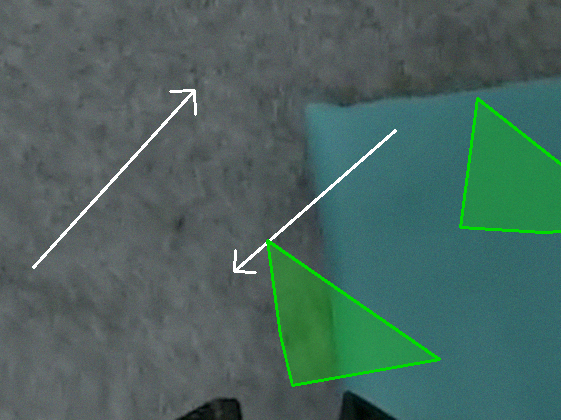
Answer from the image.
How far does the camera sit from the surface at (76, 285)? 0.177 meters
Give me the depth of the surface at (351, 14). 0.187 meters
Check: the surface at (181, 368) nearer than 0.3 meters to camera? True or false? true
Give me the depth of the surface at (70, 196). 0.178 meters
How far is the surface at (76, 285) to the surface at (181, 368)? 0.028 meters
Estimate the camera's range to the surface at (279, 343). 0.181 meters
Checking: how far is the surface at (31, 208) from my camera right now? 0.177 meters
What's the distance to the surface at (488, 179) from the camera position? 0.185 meters
